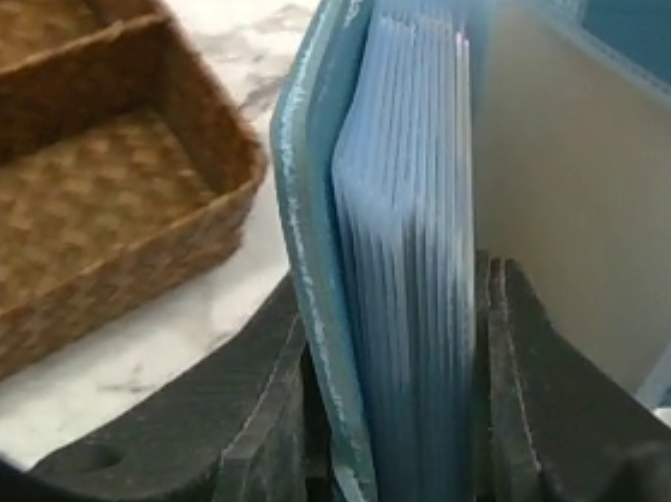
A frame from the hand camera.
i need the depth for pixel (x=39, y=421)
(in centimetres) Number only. 42.8
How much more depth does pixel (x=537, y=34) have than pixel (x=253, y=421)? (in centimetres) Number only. 6.3
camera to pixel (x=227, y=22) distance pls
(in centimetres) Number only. 53.6
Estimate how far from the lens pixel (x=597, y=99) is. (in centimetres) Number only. 15.9
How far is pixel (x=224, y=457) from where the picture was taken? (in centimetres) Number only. 7.7
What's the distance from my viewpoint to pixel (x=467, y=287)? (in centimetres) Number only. 10.4
